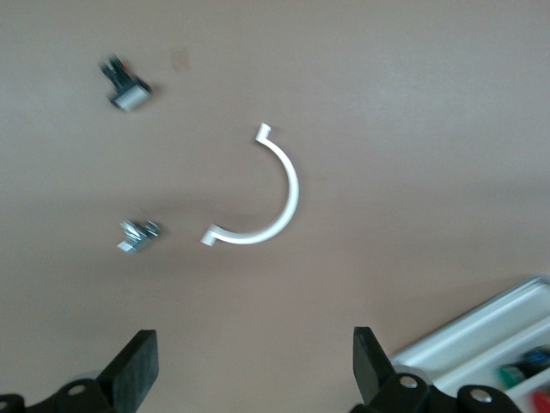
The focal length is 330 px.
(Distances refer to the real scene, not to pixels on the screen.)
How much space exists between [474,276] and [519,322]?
3.58 inches

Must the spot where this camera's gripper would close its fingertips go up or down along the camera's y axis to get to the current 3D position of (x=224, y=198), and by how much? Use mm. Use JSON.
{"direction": "up", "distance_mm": 80}

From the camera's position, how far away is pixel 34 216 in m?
0.500

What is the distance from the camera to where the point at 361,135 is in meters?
0.483

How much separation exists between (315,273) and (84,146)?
39.3 centimetres

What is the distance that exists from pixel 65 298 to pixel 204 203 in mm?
276

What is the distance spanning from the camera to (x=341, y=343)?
553 millimetres

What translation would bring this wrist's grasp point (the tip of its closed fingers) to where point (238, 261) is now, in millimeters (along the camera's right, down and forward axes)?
(-51, 18, 355)

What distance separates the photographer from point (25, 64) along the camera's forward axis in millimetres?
456

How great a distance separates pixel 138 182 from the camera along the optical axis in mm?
492

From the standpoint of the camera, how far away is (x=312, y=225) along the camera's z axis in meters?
0.509

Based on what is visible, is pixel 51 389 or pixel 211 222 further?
pixel 51 389

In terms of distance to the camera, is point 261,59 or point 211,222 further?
point 211,222

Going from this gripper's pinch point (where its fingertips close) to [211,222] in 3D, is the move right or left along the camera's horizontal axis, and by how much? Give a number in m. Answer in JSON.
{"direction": "left", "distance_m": 0.090}

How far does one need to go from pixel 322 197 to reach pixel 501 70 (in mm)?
308

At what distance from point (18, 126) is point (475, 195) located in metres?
0.680

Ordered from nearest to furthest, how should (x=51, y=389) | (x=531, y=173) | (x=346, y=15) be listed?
(x=346, y=15), (x=531, y=173), (x=51, y=389)

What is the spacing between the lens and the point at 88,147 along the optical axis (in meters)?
0.480

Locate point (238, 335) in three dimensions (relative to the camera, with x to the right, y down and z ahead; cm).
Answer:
(-6.4, 20.7, 54.7)

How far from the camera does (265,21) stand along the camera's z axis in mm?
450

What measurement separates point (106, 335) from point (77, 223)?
19.2cm

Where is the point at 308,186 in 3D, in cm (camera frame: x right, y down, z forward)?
(4.5, -3.6, 49.7)

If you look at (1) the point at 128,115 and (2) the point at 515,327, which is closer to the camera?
(1) the point at 128,115

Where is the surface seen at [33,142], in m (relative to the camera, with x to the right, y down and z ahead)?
(-0.353, -0.098, 0.478)

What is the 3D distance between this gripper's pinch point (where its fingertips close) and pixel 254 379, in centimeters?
46.1

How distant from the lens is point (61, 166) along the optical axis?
0.485m

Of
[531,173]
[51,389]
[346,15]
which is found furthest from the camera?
[51,389]
